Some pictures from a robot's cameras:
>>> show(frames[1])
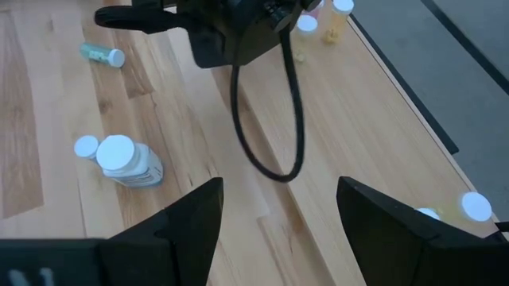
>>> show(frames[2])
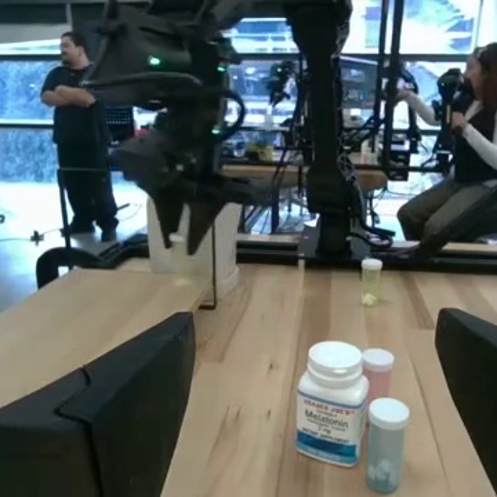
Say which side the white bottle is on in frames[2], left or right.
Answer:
right
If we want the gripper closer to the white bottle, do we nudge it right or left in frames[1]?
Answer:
left
